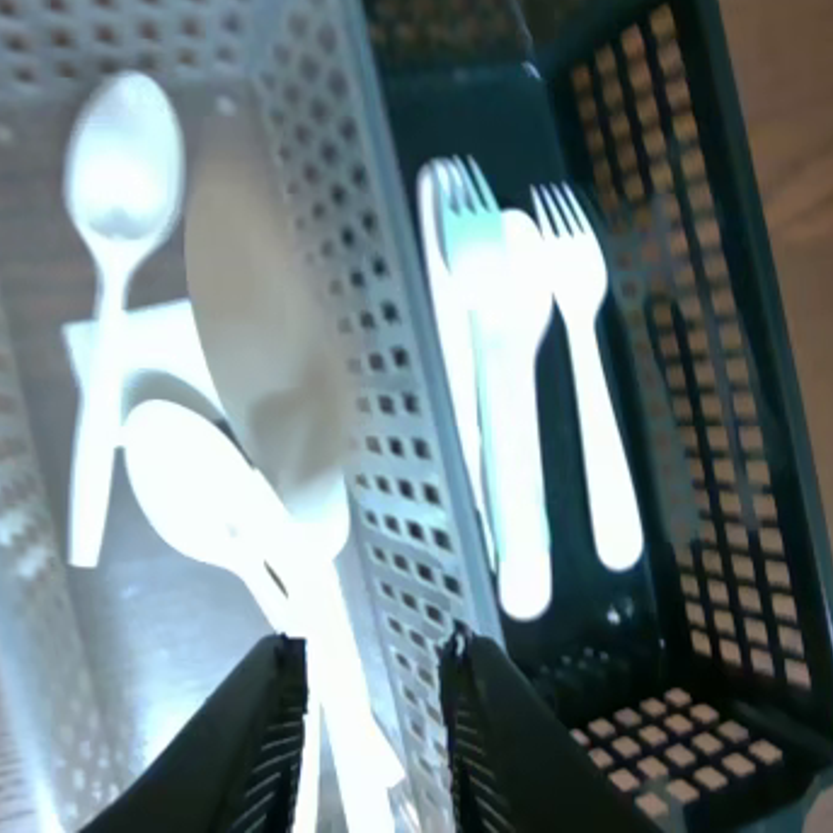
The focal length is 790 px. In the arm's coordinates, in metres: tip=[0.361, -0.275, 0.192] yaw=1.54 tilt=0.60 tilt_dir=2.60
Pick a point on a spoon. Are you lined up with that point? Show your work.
Spoon: at (127, 139)
Spot straight below the gripper: (187, 523)
Gap right in the image ≈ -0.025 m
Gap up in the image ≈ 0.134 m
Image right, in the arm's axes = (cos(yaw), sin(yaw)) = (cos(1.54), sin(1.54)) = (0.031, 1.000)
Image up, in the arm's axes = (-sin(yaw), cos(yaw)) = (-1.000, 0.031)
Move = gap right × image right + gap up × image up = -0.025 × (0.031, 1.000) + 0.134 × (-1.000, 0.031) = (-0.135, -0.021) m
New position = tip + move = (0.361, -0.275) + (-0.135, -0.021) = (0.226, -0.296) m
Distance to move = √((-0.135)² + (-0.021)²) = 0.137 m
Lined up (within 0.02 m)? 0.137 ≥ 0.02, so no
